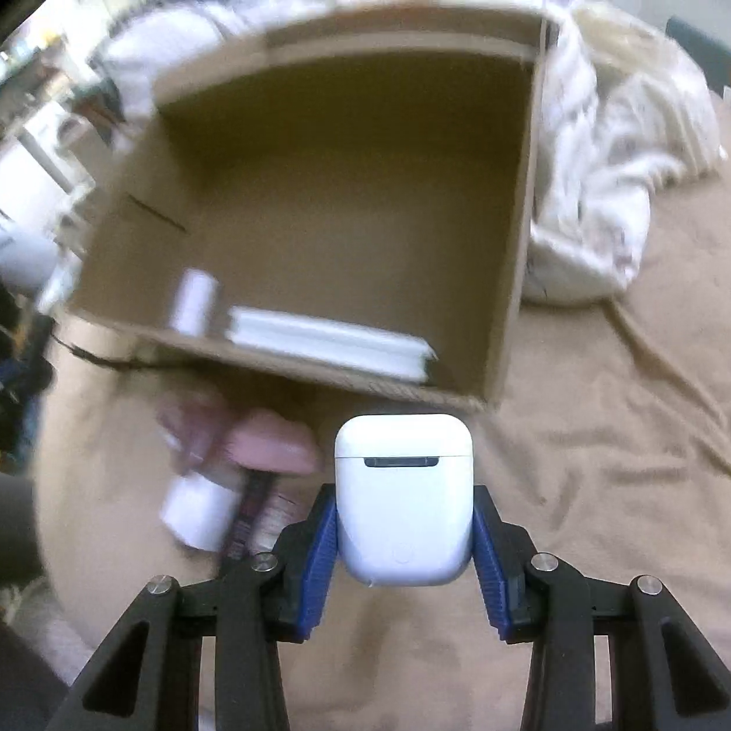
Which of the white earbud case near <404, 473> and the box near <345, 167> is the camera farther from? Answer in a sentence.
When the white earbud case near <404, 473> and the box near <345, 167> are compared by camera distance, the farther is the box.
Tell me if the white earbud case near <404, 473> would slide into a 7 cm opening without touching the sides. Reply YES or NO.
YES
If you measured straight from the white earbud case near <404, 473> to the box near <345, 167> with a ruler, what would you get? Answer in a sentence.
The 3D distance between the white earbud case near <404, 473> and the box near <345, 167> comes to 25.4 cm.
